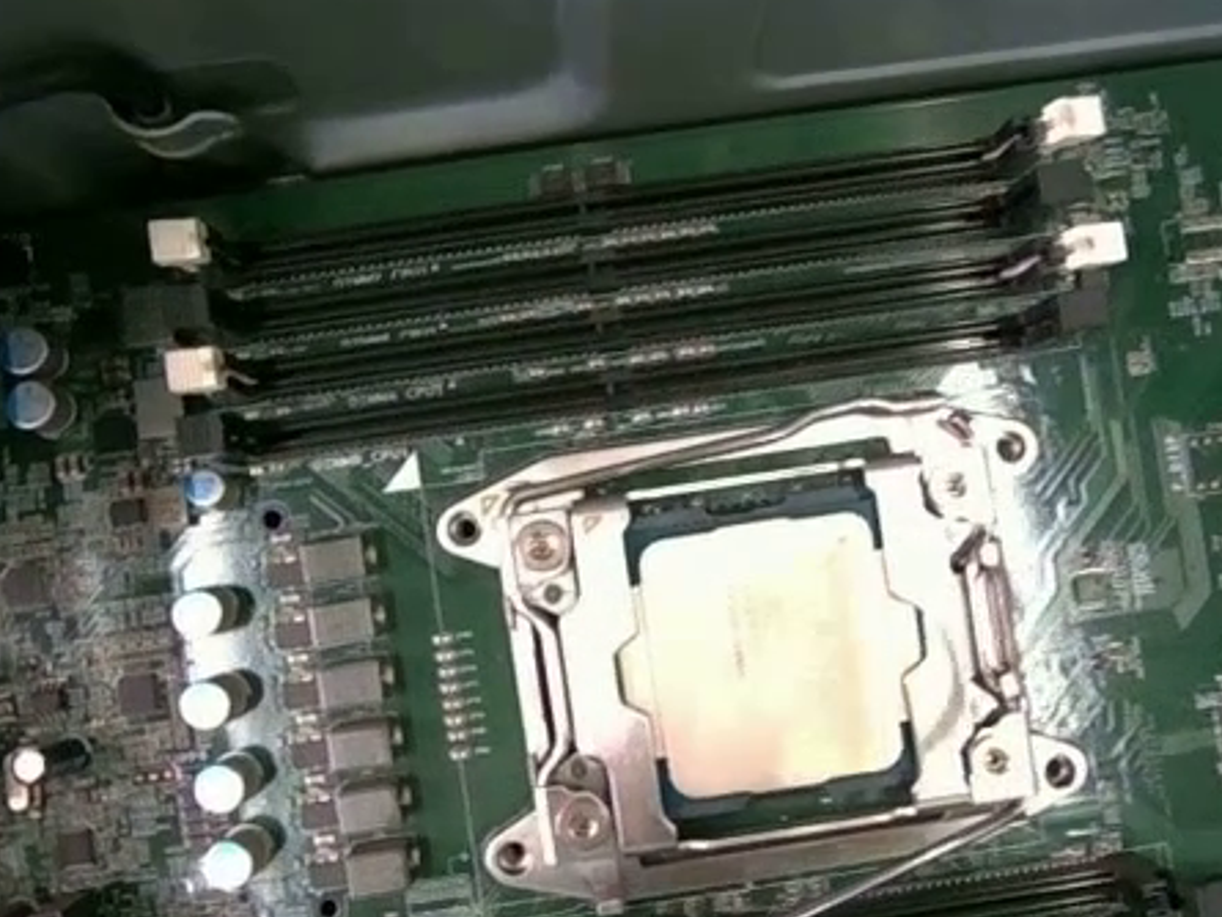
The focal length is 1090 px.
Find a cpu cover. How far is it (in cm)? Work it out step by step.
Position in the image: (561, 646)
Endpoints: (518, 688), (1012, 612)
Size in pixels = √((1012 − 518)² + (688 − 612)²) = 500 px
Real size ≈ 8.3 cm
Distance = focal length × real size ÷ size in pixels = 1090 × 8.3 ÷ 500 = 18.1 cm
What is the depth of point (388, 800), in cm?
17.6
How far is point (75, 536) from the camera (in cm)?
18.3
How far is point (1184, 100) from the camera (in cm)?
18.9
